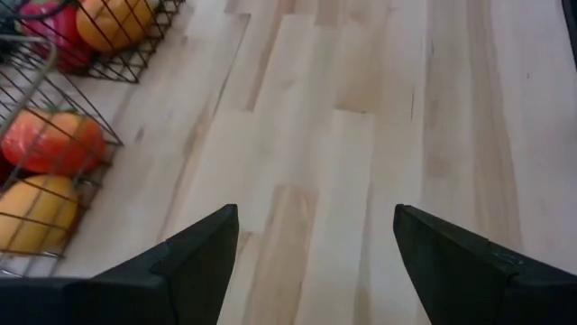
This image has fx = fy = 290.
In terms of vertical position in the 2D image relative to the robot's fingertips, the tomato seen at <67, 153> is further up.
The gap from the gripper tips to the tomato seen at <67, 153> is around 27.7 cm.
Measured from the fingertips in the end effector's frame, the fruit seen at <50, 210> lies 22.9 cm to the left, 7.4 cm down and 13.6 cm forward.
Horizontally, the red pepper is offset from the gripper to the left.
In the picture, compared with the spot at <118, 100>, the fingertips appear lower.
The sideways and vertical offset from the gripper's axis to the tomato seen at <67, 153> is 22.2 cm to the left and 2.7 cm down.
